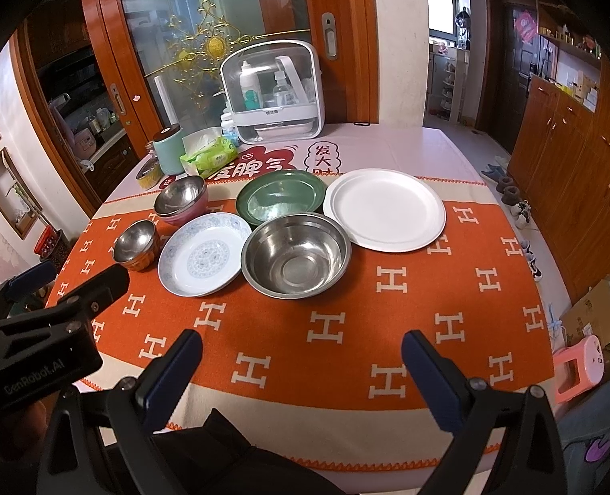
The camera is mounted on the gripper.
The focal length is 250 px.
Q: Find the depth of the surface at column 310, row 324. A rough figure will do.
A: Along the camera's viewing axis, the surface at column 310, row 324 is 315 mm out.
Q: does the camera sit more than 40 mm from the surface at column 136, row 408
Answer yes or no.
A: yes
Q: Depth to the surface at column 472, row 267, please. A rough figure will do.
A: The image puts the surface at column 472, row 267 at a depth of 337 mm.
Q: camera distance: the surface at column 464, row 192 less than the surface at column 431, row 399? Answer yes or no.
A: no
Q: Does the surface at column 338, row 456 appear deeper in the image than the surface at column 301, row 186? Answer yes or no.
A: no
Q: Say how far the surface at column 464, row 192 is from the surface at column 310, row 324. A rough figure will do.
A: The surface at column 310, row 324 lies at a distance from the surface at column 464, row 192 of about 436 mm.
